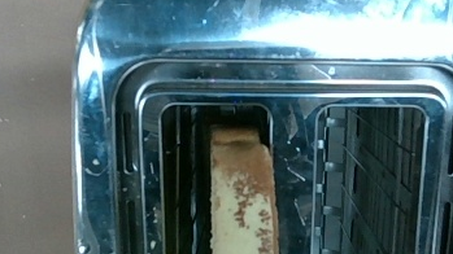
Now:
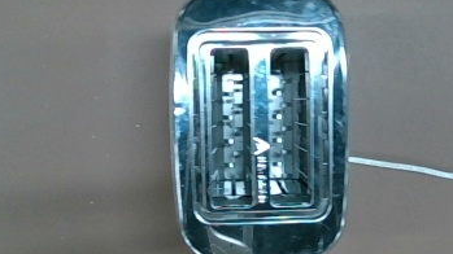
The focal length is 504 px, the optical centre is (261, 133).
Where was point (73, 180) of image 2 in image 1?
out of view
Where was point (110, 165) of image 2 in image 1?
[33, 231]
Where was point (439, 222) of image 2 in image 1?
out of view
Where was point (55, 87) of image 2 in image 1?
out of view
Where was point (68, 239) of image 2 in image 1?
out of view
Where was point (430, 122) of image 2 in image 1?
out of view
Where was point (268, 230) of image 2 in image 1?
out of view
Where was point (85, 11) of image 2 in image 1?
out of view
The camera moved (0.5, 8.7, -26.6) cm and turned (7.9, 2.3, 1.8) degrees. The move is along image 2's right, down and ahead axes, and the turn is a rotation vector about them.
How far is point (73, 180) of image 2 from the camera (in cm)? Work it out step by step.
Match in image 1: out of view, so can't triangulate
Depth ≈ 60.8 cm
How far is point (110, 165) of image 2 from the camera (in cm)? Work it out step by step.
Match in image 1: (33, 231)
Lens distortion: small
Without the rotation = (33, 231) rotated by (-7.9, -2.3, -1.8) degrees = (3, 316)
Parallax in y = 316 - 165 = 151 px
Pixels from centre = 316 - 133 = 183 px
Depth = (focal length * move down - pixels from centre * move ahead) / parallax = (504 * 8.7 - 183 * (-26.6)) / 151 = (4384.8 - (-4867.8)) / 151 = 9252.6 / 151 = 61.3 cm
